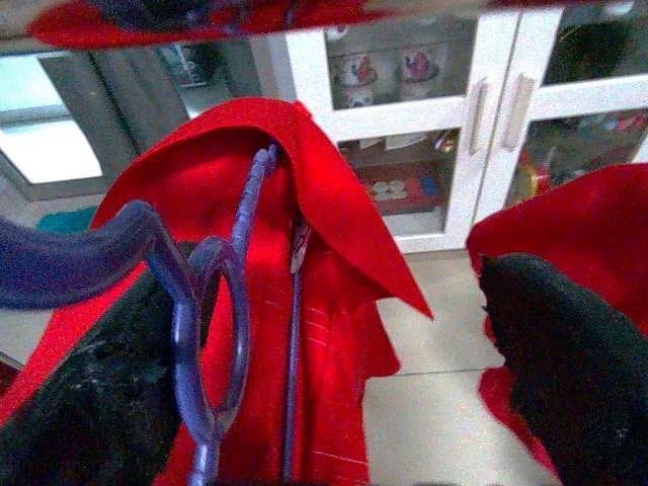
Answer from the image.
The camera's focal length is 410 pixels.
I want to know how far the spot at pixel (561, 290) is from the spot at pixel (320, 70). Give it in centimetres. About 66.5cm.
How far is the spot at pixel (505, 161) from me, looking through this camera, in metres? I'd say 0.815m.
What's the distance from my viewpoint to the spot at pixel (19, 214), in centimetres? About 140.0cm.
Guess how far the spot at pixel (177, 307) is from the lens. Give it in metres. Its depth is about 0.070m.
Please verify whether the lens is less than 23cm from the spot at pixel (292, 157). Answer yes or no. Yes.
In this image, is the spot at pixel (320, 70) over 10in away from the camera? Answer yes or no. Yes.
